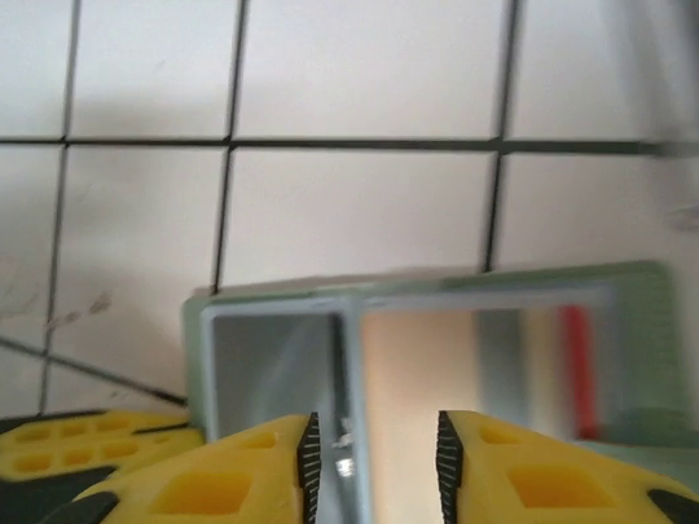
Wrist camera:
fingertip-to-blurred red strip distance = 7 centimetres.
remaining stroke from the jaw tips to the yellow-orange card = 5 centimetres.
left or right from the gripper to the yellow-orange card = Right.
